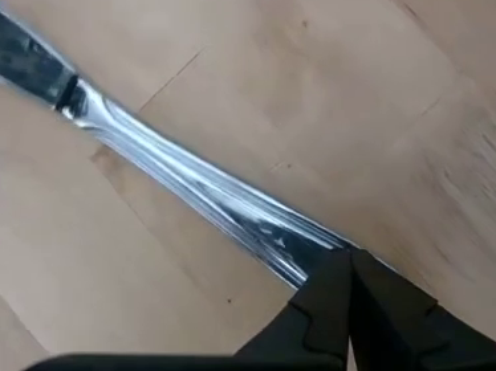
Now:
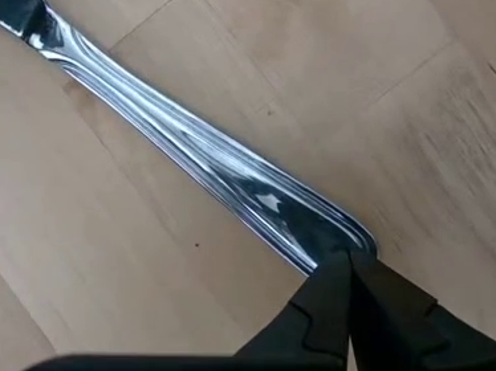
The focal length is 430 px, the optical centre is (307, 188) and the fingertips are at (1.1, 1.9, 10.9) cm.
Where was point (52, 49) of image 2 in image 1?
[85, 118]
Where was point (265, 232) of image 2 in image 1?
[288, 274]
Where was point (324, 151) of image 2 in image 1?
[345, 198]
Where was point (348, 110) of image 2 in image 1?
[364, 155]
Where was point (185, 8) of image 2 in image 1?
[198, 73]
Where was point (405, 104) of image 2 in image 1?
[421, 144]
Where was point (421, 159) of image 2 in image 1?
[443, 198]
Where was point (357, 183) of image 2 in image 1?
[381, 226]
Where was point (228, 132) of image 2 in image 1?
[248, 181]
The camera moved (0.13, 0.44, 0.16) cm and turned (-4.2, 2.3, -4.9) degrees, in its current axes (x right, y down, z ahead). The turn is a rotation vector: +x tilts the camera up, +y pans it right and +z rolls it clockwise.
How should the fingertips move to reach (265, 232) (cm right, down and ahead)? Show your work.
Same point in image 1: (288, 274)
Lens distortion: small
Corrected for the turn = (288, 274) rotated by (4.2, -2.3, 4.9) degrees = (265, 239)
Disparity in y = 239 - 232 = 7 px, too small to triangulate
Estimated depth ~ 11.2 cm
Right of the camera = (x - centre x) * depth / focal length = (265 - 307) * 11.2 / 430 = -1.1 cm
Down from the camera = (y - centre y) * depth / focal length = (232 - 188) * 11.2 / 430 = 1.1 cm
From the fingertips = (right, down, depth) - fingertips = (-1.1, 1.1, 11.2) - (1.1, 1.9, 10.9) = (-2.2, -0.8, 0.3) cm
Would the fingertips close on that exact spot? maybe
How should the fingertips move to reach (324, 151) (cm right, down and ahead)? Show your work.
Same point in image 1: (345, 198)
Lens distortion: small
Corrected for the turn = (345, 198) rotated by (4.2, -2.3, 4.9) degrees = (328, 169)
Disparity in y = 169 - 151 = 18 px
Pixels from centre = 169 - 188 = -19 px
Depth = (focal length * move down - pixels from centre * move ahead) / disparity = (430 * 0.44 - (-19) * 0.16) / 18 = (189.2 - (-3.04)) / 18 = 192.24 / 18 = 10.7 cm
Right of the camera = (x - centre x) * depth / focal length = (324 - 307) * 10.7 / 430 = 0.4 cm
Down from the camera = (y - centre y) * depth / focal length = (151 - 188) * 10.7 / 430 = -0.9 cm
From the fingertips = (right, down, depth) - fingertips = (0.4, -0.9, 10.7) - (1.1, 1.9, 10.9) = (-0.7, -2.8, -0.2) cm
Would the fingertips close on that exact spot? no
